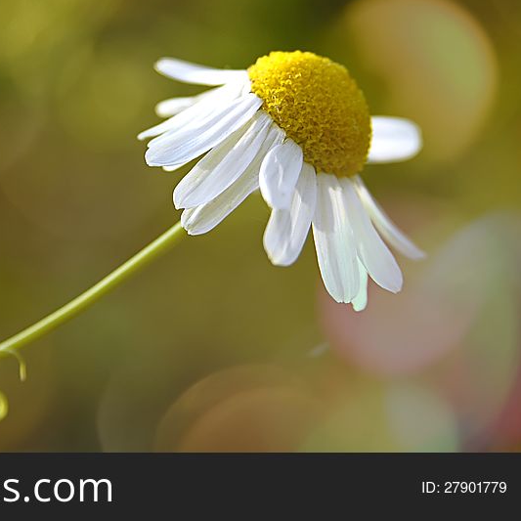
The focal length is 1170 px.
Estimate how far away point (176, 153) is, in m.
0.069
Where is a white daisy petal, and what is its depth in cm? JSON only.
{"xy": [334, 241], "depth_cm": 6.9}
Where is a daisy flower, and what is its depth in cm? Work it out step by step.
Location: (287, 163)
Edges: (156, 65), (420, 257)
Size in the image = √((420 − 156)² + (257 − 65)²) = 326 px
Physical size ≈ 2.0 cm
Distance = focal length × physical size ÷ size in the image = 1170 × 2.0 ÷ 326 = 7.2 cm
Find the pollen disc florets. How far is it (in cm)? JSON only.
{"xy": [316, 108], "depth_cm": 7.0}
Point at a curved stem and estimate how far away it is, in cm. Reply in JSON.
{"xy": [56, 315], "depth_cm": 6.2}
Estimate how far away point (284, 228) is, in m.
0.067
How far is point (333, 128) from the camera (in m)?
0.071
